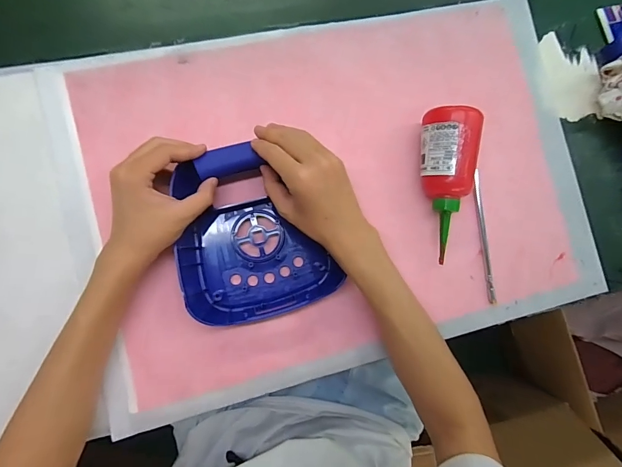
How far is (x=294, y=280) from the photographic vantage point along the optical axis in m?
0.411

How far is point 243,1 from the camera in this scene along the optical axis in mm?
450

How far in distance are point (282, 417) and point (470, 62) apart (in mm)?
537

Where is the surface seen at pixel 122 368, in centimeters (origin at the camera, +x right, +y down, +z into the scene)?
(-19.3, 13.9, 38.3)

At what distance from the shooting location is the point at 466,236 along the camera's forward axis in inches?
17.49

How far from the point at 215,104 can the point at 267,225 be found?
154 millimetres

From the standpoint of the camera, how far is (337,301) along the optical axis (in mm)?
416

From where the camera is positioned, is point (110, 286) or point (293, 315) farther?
point (293, 315)

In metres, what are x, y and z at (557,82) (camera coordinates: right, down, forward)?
(0.330, -0.201, 0.474)

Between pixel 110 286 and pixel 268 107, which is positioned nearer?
pixel 110 286

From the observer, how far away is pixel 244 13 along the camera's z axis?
450mm

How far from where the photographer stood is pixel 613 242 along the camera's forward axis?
473 millimetres

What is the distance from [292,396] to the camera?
0.542 metres

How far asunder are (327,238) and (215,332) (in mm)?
168

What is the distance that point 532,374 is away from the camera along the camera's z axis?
0.981 m

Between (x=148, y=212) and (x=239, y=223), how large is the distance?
0.316 feet

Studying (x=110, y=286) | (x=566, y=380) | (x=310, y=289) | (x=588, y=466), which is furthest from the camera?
(x=566, y=380)

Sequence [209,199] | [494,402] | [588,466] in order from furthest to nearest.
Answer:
[494,402]
[588,466]
[209,199]

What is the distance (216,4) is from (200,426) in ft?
1.790

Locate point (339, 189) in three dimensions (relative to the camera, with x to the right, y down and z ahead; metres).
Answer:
(0.027, -0.042, 0.345)

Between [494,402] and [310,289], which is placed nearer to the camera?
[310,289]

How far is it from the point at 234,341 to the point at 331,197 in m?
0.201

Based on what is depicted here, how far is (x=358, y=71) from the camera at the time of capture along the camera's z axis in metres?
0.453
